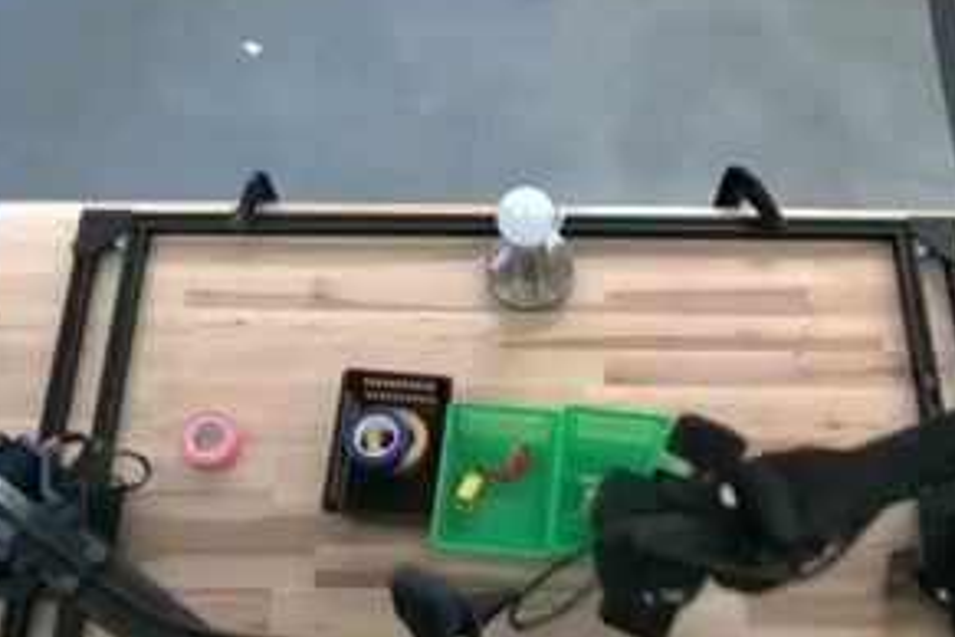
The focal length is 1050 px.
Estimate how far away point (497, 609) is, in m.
0.757
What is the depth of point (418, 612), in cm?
70.2
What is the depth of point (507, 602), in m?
0.767
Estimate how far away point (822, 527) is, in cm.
68.3
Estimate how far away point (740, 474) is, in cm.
72.7
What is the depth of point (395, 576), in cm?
71.4
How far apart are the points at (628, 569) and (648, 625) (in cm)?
14.1
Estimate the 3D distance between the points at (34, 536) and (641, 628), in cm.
46.6
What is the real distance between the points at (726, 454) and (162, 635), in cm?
47.3
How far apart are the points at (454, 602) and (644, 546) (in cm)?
13.5
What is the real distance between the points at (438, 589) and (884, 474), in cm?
30.1
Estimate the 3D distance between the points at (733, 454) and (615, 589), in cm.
18.9
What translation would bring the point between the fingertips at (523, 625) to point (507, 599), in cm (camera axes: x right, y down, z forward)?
-1.3, -2.6, -3.1
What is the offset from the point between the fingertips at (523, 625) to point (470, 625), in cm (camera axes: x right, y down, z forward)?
-3.8, -1.7, -7.6
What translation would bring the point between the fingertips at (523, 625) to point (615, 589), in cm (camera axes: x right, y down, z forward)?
6.4, -3.7, -5.1
